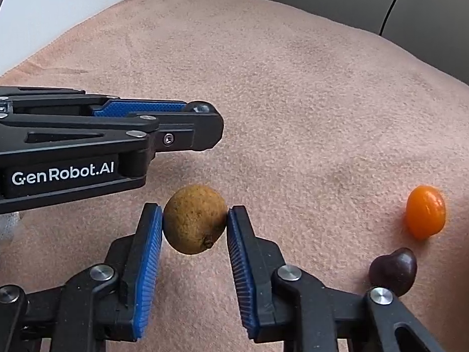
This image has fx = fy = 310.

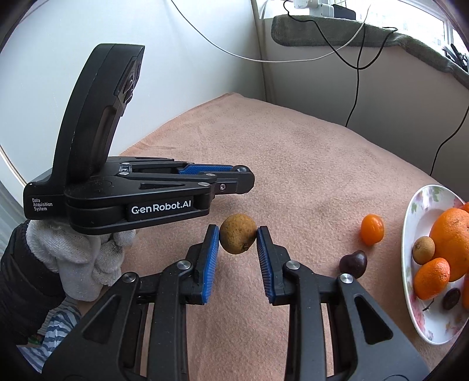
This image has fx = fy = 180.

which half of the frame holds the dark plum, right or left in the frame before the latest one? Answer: Right.
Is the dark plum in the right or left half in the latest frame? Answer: Right.
